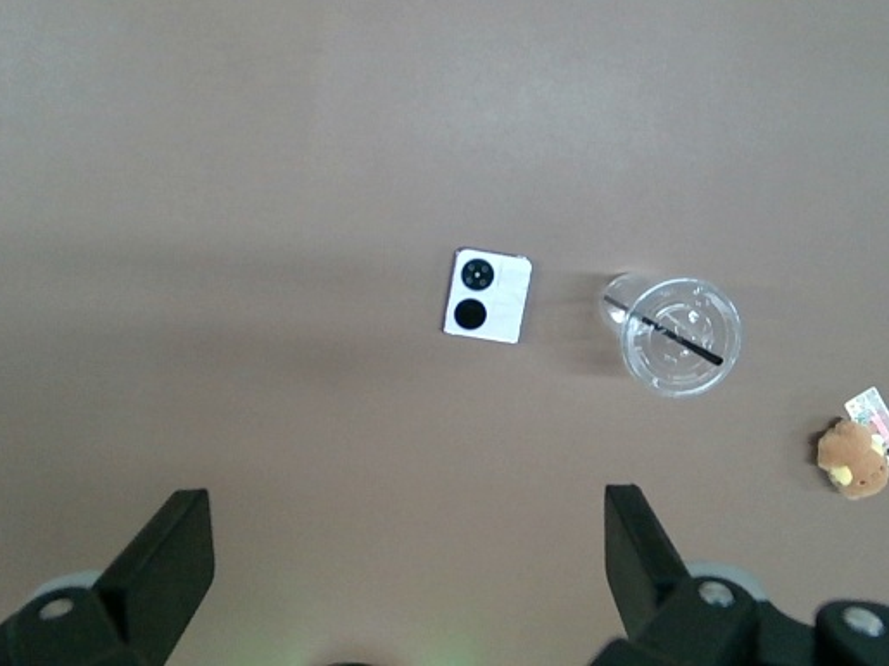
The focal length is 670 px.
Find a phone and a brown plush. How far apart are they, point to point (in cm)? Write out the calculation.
Phone: pixel (489, 287), depth ≈ 65.0 cm
Brown plush: pixel (857, 463), depth ≈ 66.6 cm
Difference across the image ≈ 41.2 cm
Depth difference = 66.6 - 65.0 = 1.6 cm
Straight-line distance = √(difference across the image² + depth difference²) = √(41.2² + 1.6²) = 41.2 cm
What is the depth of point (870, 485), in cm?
66.7
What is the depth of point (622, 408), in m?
0.682
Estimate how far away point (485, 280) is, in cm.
65.1
